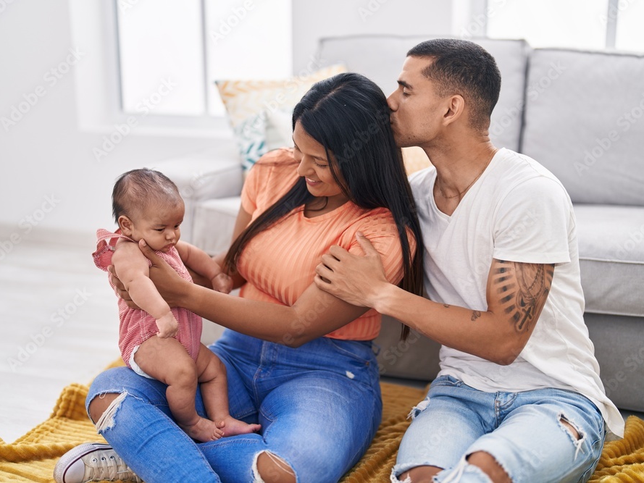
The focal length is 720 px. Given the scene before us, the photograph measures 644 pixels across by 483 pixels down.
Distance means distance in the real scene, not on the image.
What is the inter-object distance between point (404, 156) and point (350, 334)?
2.49 ft

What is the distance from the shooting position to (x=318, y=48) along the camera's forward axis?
273cm

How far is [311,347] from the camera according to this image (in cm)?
157

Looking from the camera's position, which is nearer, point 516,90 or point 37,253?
point 516,90

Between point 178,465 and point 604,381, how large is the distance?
1.15m

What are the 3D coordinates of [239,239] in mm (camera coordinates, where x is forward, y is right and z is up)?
(1630, -187, 5)

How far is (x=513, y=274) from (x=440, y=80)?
1.34 ft

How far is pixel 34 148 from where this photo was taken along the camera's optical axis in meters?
3.51

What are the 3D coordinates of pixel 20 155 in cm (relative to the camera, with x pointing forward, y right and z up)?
(354, -148, 42)

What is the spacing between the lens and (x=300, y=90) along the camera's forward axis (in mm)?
2463

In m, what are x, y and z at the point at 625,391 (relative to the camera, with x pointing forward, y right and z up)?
(1.87, 0.79, -0.39)

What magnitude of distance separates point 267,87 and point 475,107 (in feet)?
3.99

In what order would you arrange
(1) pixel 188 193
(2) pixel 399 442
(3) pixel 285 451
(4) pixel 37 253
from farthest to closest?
1. (4) pixel 37 253
2. (1) pixel 188 193
3. (2) pixel 399 442
4. (3) pixel 285 451

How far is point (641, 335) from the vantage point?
1.82 meters

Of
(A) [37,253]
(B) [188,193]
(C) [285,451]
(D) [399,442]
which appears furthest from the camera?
(A) [37,253]

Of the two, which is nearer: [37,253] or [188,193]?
[188,193]

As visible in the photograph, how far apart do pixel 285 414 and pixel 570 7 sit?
2.24 meters

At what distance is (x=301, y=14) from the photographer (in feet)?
10.1

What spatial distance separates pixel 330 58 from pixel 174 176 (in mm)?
799

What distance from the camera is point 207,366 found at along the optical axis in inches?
60.1

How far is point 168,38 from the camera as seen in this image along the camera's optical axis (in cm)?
351

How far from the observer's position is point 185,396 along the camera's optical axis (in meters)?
1.44

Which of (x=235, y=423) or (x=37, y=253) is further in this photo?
(x=37, y=253)
